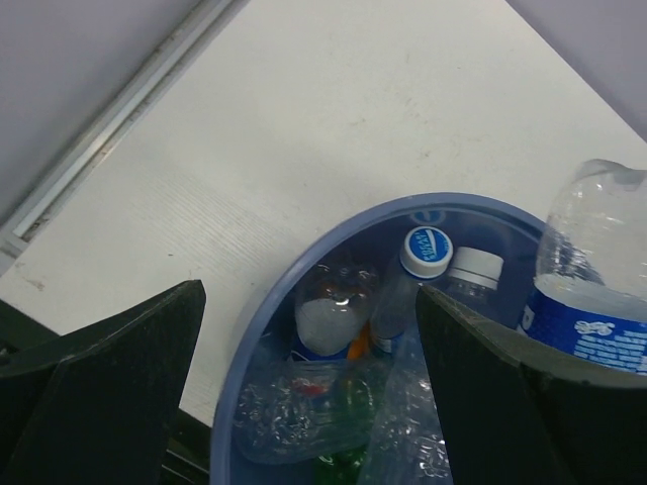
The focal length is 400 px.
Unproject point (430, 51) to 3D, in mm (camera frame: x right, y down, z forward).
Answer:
(147, -265, 534)

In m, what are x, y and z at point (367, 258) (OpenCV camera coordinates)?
(0.034, 0.008, 0.297)

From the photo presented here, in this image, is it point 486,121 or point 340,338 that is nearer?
point 340,338

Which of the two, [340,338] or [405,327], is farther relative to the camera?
[340,338]

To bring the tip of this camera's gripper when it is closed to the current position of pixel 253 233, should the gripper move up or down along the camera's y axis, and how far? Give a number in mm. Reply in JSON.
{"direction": "up", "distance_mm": 32}

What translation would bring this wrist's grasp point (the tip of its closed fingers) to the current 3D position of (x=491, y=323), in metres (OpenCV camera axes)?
(0.050, 0.003, -0.045)

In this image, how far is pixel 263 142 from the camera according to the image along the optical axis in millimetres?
458

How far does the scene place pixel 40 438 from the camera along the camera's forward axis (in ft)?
0.211

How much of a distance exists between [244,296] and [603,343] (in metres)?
0.336

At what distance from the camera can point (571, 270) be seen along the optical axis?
0.183 meters

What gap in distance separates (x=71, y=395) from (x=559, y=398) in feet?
0.275

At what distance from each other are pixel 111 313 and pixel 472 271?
0.345 meters

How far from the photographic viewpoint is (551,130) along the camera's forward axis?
58.2 cm

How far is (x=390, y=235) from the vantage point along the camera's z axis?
0.254 m

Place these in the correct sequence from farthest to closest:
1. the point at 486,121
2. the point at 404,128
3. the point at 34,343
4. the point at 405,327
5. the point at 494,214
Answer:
the point at 486,121 > the point at 404,128 > the point at 34,343 > the point at 405,327 > the point at 494,214

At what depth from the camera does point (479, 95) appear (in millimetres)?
550

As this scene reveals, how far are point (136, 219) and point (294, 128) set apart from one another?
20.4 cm

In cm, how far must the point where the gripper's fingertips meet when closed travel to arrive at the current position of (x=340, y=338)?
16.3

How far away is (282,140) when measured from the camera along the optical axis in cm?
46.5

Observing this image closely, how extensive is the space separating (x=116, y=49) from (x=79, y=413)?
433mm

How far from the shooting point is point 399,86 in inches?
20.31

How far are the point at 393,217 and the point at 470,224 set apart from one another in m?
0.057

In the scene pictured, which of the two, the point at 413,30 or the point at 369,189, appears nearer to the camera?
the point at 369,189

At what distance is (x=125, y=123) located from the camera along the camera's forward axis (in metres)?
0.431

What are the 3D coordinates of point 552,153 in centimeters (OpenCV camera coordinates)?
(34.0, -13.8, 57.9)

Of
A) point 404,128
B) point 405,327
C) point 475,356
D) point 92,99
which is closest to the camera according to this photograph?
point 475,356

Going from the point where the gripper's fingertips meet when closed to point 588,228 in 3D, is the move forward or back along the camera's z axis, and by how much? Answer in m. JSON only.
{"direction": "forward", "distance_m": 0.030}
